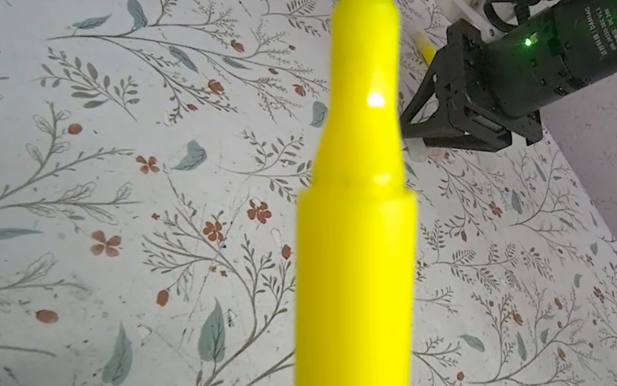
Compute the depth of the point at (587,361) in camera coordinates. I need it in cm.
41.9 centimetres.
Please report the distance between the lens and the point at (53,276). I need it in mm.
221 millimetres.
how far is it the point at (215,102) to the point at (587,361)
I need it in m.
0.390 metres.
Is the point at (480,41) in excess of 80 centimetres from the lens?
Nope.
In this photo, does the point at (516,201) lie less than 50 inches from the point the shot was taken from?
Yep.
